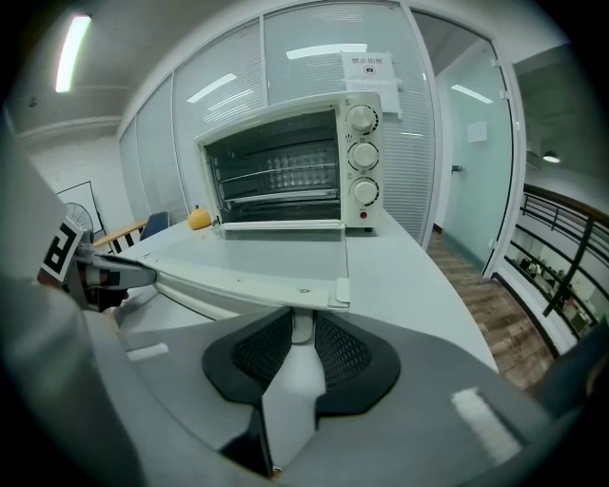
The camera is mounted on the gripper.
1. Give me the range from the camera to the oven near (286,166). Reply in plain English.
The depth is 0.467 m.
2. What depth does the camera see the surface at (183,164) at? Reply in plain English.
Its depth is about 1.043 m.
3. How far is the surface at (269,139) from where the picture was taken? Reply in plain English.
I'd estimate 0.353 m.
4. Give me the range from the camera to the surface at (279,245). Reply in plain English.
0.277 m or so.
5. Where along the depth axis is the surface at (270,251), counting from the camera? Reply in plain English.
0.259 m, roughly.
